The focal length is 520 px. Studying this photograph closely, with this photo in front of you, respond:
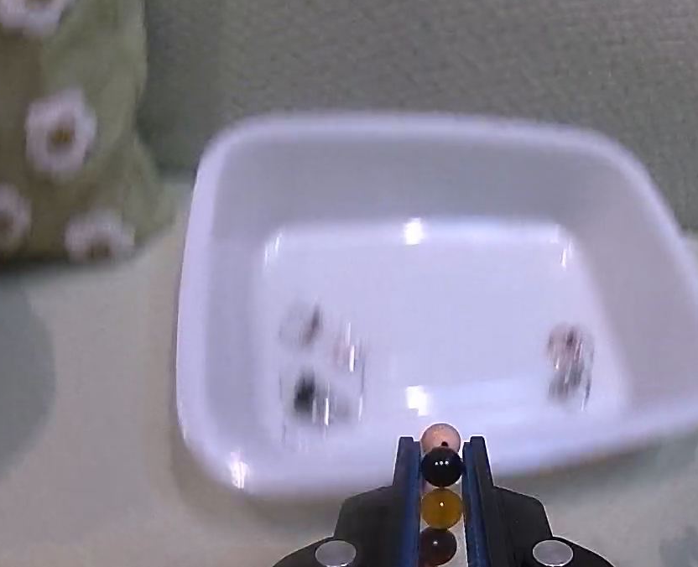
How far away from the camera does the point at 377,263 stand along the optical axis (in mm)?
312

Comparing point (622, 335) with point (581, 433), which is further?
point (622, 335)

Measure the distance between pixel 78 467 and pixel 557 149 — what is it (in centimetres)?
36.1

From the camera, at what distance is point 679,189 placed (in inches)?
13.33

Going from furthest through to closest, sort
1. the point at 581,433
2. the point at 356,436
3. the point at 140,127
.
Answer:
the point at 140,127, the point at 356,436, the point at 581,433

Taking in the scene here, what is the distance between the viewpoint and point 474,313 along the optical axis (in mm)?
292

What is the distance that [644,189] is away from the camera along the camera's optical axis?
0.289 meters

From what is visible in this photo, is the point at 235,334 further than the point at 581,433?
Yes

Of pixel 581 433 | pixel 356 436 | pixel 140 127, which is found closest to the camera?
pixel 581 433

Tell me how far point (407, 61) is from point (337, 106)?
5.2cm

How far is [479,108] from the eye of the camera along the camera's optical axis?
0.311 m

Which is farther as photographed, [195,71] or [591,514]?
[195,71]

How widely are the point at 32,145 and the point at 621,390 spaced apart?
1.217 ft

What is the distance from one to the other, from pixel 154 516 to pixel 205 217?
0.562ft

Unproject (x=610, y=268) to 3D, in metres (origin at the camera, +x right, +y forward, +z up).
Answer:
(0.169, 0.307, 0.013)

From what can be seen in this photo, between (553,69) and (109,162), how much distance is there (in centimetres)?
27.6

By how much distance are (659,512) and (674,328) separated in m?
0.111

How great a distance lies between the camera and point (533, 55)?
0.939 feet

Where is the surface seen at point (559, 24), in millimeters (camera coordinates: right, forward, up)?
(122, 270, 163)

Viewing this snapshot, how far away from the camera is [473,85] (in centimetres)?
30.2

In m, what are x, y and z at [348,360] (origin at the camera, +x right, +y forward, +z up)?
(0.000, 0.279, -0.041)

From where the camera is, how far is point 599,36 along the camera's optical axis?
27.1 centimetres

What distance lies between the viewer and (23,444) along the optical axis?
278mm
